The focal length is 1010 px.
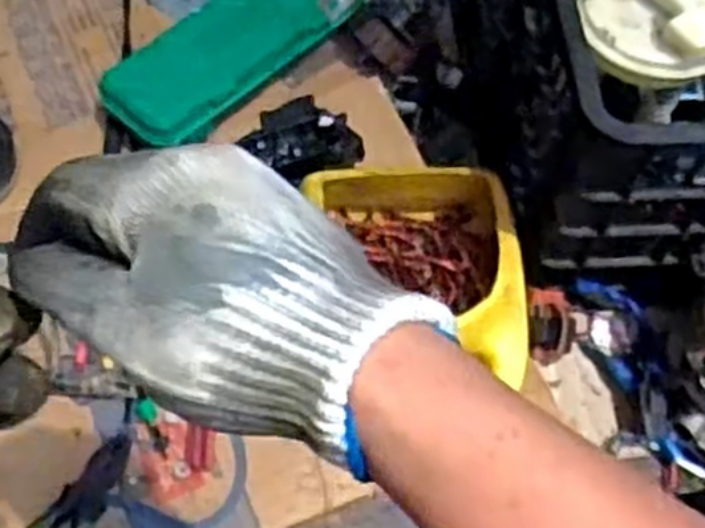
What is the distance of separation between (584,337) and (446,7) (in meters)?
0.373

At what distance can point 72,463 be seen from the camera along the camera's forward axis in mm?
812

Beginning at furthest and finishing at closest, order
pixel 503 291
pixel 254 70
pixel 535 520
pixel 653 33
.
pixel 254 70, pixel 503 291, pixel 653 33, pixel 535 520

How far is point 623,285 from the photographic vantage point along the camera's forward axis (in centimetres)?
89.7

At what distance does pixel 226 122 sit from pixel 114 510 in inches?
14.85

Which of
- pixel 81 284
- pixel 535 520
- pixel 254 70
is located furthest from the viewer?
pixel 254 70

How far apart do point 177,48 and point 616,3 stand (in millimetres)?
392

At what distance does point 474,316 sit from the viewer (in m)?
0.812

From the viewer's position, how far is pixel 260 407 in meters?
0.284

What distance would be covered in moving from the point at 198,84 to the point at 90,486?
371mm

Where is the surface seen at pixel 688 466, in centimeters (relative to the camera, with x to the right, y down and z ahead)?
(26.4, 16.1, 85.2)

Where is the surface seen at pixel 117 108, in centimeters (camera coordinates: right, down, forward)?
(-21.7, -14.4, 90.8)

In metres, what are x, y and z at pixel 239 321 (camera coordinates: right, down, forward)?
(-0.032, 0.016, 0.279)

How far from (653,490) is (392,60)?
2.404 ft

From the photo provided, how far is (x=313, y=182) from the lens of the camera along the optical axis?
83.7cm

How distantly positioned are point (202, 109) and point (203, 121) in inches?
0.46

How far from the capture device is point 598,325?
92.5 cm

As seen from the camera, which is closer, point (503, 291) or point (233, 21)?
point (503, 291)

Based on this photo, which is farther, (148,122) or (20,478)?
(148,122)

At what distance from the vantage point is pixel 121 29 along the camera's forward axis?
1.007 m

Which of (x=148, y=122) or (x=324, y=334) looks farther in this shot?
(x=148, y=122)

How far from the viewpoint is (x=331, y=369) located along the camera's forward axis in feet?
0.900

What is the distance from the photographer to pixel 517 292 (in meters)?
0.820
